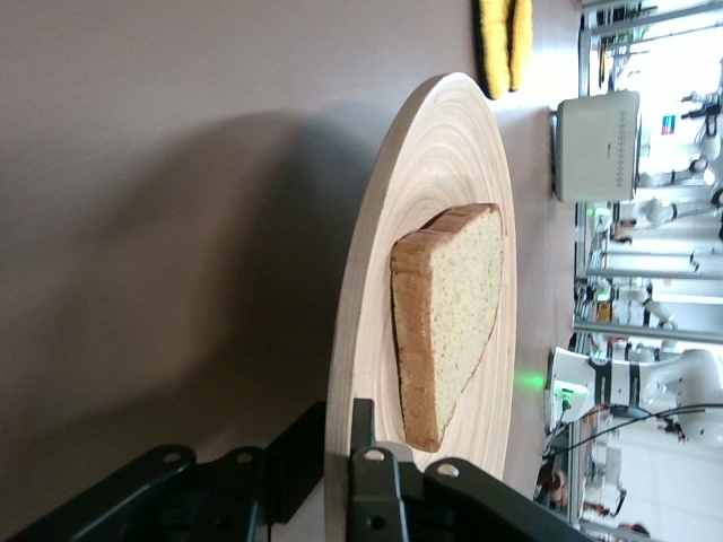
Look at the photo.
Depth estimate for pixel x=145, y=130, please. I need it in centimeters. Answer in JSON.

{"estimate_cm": 15.2}

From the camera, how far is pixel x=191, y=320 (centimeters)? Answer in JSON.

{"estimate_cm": 17.1}

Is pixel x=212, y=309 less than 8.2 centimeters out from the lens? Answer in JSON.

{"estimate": false}

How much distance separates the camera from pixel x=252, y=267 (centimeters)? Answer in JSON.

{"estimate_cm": 19.9}

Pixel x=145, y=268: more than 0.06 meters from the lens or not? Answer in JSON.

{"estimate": true}

